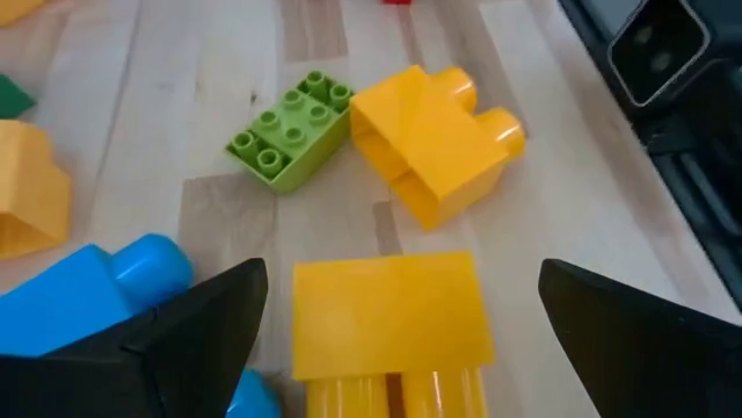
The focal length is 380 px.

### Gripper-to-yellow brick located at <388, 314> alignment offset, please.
Left by 0.5 centimeters and down by 1.9 centimeters

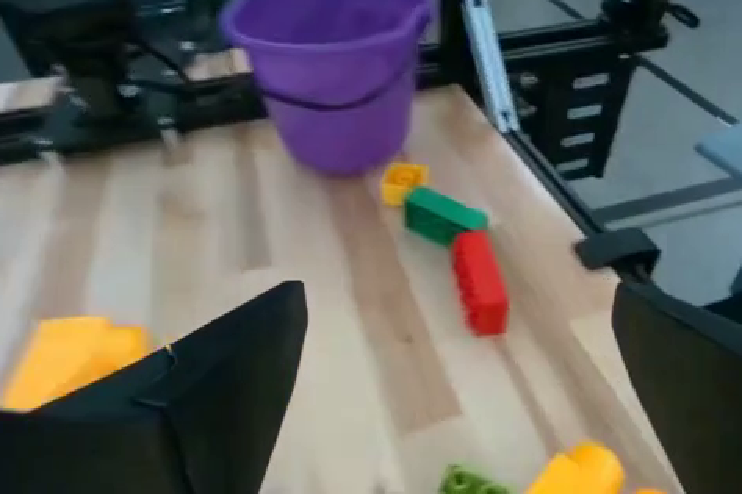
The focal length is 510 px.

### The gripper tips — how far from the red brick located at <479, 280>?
Around 21.0 centimeters

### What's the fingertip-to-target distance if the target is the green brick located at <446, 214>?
Around 25.6 centimeters

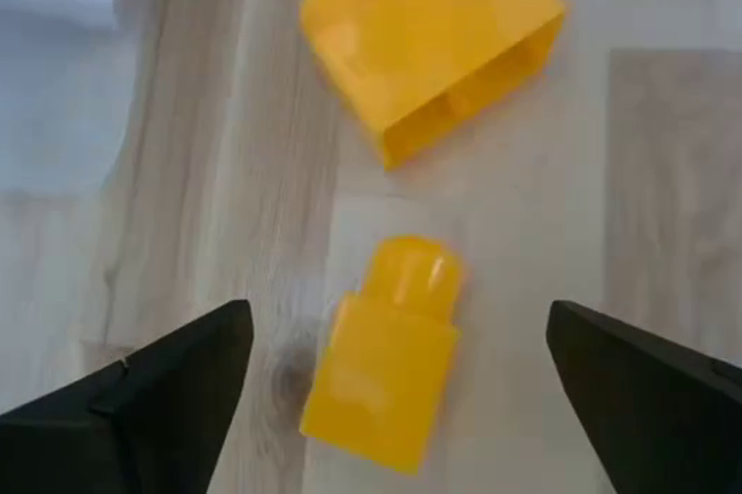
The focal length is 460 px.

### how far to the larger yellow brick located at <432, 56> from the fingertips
Around 7.3 centimeters

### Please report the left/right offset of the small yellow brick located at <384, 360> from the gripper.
Left by 0.5 centimeters

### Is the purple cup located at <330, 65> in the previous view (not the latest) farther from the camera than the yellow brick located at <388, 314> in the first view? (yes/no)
Yes

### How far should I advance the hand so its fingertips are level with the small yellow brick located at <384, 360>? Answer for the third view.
Around 1.0 centimeters

